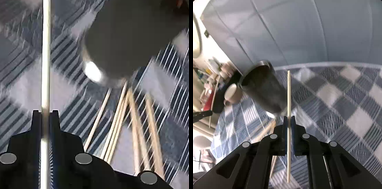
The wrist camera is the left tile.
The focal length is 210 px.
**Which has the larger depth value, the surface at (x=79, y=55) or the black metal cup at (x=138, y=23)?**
surface at (x=79, y=55)

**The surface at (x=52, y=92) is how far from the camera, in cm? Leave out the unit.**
30.2

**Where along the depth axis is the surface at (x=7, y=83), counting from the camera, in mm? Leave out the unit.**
278

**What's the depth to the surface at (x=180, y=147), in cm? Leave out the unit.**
36.4

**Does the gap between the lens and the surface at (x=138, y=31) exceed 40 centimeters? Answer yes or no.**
no

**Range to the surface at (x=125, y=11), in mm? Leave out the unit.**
230

